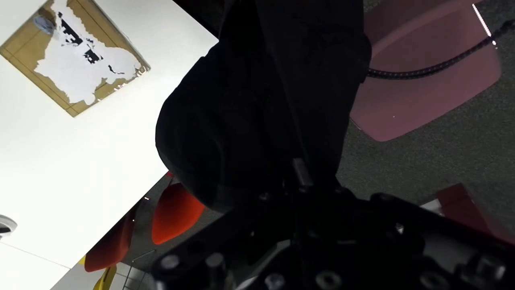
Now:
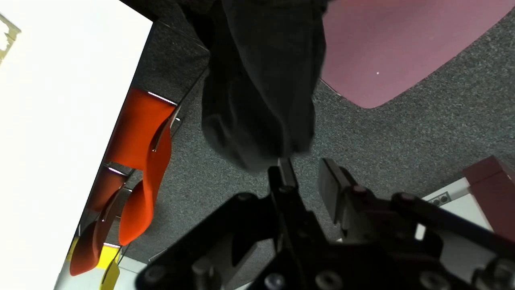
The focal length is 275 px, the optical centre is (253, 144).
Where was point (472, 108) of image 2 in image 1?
[449, 143]
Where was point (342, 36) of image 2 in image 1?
[373, 87]
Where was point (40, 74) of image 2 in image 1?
[150, 100]
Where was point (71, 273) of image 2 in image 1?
[87, 269]
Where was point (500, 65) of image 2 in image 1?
[474, 111]
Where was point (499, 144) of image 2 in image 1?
[466, 173]
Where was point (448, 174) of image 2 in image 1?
[424, 195]
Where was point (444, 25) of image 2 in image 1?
[448, 89]
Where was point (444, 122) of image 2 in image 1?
[426, 152]
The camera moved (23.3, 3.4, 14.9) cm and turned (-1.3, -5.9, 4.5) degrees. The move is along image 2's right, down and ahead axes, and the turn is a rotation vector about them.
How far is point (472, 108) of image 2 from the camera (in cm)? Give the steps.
Same point in image 1: (449, 143)
Lens distortion: small
Corrected for the turn = (449, 143) rotated by (1.3, 5.9, -4.5) degrees = (494, 119)
Disparity in x = 494 - 472 = 22 px
Pixels from centre = 494 - 253 = 241 px
Depth = (focal length * move right - pixels from centre * move ahead) / disparity = (275 * 23.3 - 241 * 14.9) / 22 = (6407.5 - 3590.9) / 22 = 2816.6 / 22 = 128.0 cm
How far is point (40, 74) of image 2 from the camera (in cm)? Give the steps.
Same point in image 1: (150, 100)
Lens distortion: small
Corrected for the turn = (150, 100) rotated by (1.3, 5.9, -4.5) degrees = (178, 102)
Disparity in x = 178 - 40 = 138 px
Pixels from centre = 178 - 253 = -75 px
Depth = (focal length * move right - pixels from centre * move ahead) / disparity = (275 * 23.3 - (-75) * 14.9) / 138 = (6407.5 - (-1117.5)) / 138 = 7525 / 138 = 54.5 cm
